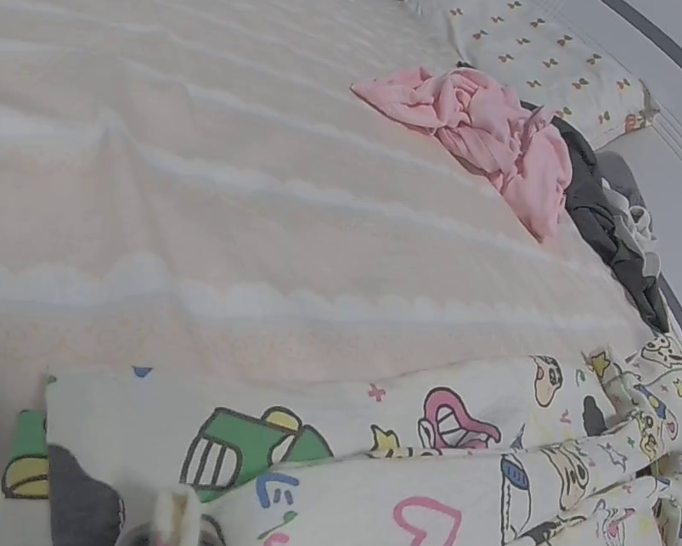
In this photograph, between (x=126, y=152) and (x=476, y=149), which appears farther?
(x=476, y=149)

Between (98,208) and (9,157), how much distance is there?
0.144 feet

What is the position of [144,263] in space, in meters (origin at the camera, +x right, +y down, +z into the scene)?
(-0.066, -0.004, 0.141)

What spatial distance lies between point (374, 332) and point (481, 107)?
38.8cm

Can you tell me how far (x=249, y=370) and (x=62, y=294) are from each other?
0.07 m

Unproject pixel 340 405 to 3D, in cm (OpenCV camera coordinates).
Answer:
(0.1, 4.3, 14.4)

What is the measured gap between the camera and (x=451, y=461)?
0.14 m

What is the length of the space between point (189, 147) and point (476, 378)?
18.4cm

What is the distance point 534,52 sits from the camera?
1.15 metres

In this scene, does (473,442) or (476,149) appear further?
(476,149)

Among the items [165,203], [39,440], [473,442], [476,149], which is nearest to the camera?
[39,440]

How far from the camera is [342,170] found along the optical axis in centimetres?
29.6

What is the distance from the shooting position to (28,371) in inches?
3.79

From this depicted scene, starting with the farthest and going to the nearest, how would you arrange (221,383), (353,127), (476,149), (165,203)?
(476,149) > (353,127) > (165,203) > (221,383)

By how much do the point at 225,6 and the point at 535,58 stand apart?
1.01 meters

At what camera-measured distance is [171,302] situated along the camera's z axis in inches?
5.52

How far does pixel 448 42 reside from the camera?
45.57 inches

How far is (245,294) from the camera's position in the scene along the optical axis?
165 millimetres

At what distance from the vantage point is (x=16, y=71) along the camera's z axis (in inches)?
6.52

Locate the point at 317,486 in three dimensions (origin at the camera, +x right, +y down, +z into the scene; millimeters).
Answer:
(-3, 53, 105)

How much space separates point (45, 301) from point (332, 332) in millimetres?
112

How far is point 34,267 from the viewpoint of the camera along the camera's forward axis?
0.11m

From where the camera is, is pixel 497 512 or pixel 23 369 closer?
pixel 23 369
